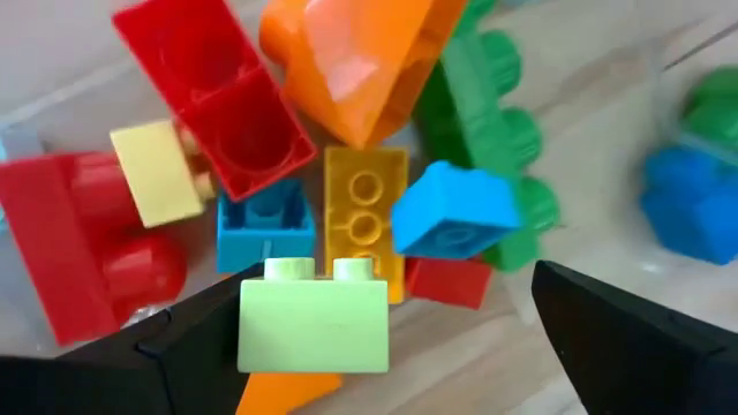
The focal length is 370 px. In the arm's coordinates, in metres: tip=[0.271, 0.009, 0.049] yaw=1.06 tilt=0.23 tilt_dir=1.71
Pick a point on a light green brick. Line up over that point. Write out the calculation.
Light green brick: at (314, 326)
Going straight down, the gripper lands at: (380, 239)
Gap right in the image ≈ -0.027 m
Gap up in the image ≈ 0.000 m
Image right, in the arm's axes = (cos(yaw), sin(yaw)) = (cos(1.06), sin(1.06)) = (0.489, 0.872)
Image up, in the arm's axes = (-sin(yaw), cos(yaw)) = (-0.872, 0.489)
Move = gap right × image right + gap up × image up = -0.027 × (0.489, 0.872) + 0.000 × (-0.872, 0.489) = (-0.013, -0.024) m
New position = tip + move = (0.271, 0.009) + (-0.013, -0.024) = (0.258, -0.015) m
Length of the move = √((-0.013)² + (-0.024)²) = 0.027 m
Lined up before the move (within 0.02 m)? 0.027 ≥ 0.02, so no
